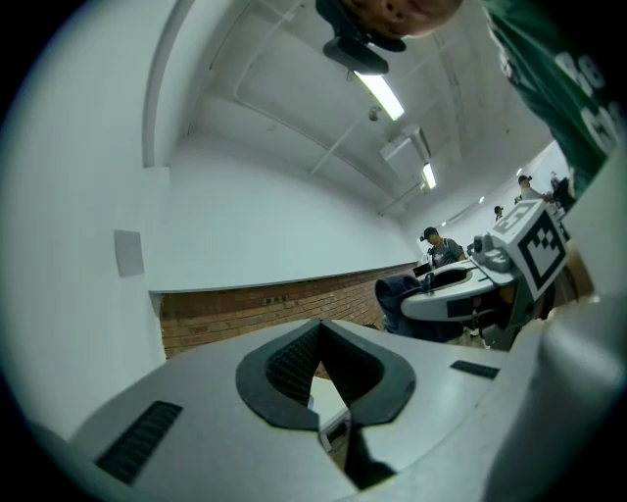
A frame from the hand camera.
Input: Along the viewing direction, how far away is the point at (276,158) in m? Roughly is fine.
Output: 1.9 metres
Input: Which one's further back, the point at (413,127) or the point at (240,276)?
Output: the point at (413,127)
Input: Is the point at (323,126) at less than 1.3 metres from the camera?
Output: no
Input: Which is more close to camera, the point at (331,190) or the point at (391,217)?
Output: the point at (331,190)
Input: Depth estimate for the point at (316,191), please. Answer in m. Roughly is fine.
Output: 2.1 metres
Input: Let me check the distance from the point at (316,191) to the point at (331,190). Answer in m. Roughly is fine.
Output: 0.4 metres
